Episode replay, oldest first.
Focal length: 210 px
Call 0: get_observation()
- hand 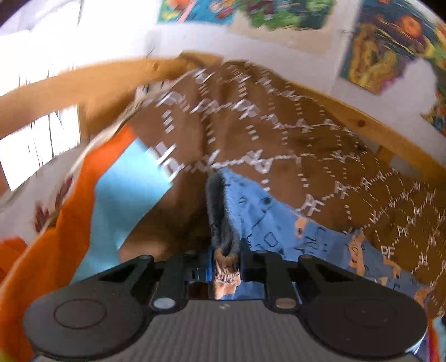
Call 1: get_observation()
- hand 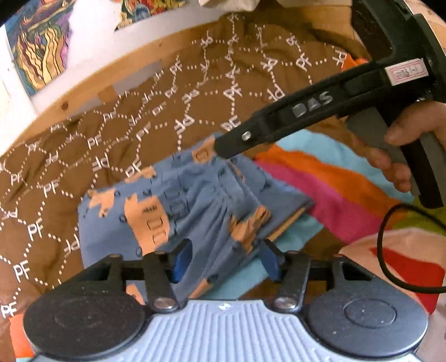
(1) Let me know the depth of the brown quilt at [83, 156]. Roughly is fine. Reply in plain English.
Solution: From where the picture was taken, the brown quilt at [83, 156] is about 315 mm away.
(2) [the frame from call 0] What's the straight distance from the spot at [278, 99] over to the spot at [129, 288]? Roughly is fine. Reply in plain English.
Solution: The Euclidean distance from the spot at [278, 99] to the spot at [129, 288] measures 339 mm.
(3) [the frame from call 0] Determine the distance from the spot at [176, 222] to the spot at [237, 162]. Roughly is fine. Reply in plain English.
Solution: The spot at [237, 162] lies at a distance from the spot at [176, 222] of about 99 mm.
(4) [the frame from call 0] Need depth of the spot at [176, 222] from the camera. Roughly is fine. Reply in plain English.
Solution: From the lens, the spot at [176, 222] is about 154 mm away.
